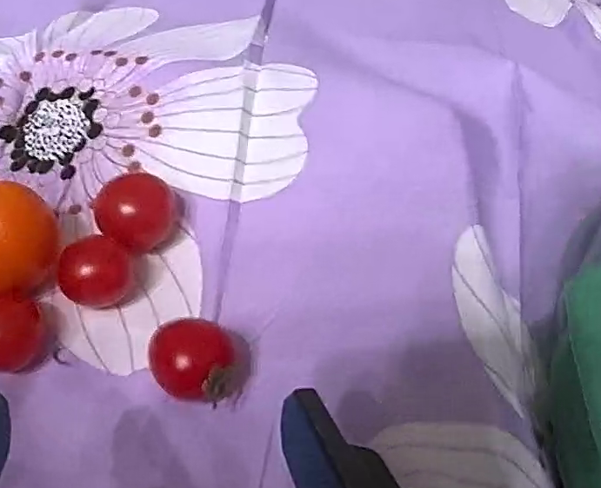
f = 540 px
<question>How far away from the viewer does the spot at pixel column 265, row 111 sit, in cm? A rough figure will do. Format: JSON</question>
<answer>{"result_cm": 23}</answer>
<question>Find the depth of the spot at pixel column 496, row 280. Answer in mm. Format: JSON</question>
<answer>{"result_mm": 183}</answer>
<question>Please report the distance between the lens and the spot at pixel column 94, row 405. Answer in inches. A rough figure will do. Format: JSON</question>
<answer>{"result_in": 6}</answer>
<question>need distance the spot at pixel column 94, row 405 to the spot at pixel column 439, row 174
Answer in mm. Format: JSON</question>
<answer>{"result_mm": 159}</answer>
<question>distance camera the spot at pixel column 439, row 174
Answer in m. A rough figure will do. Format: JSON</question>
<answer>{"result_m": 0.21}</answer>
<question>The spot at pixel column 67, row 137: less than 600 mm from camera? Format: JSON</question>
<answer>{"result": true}</answer>
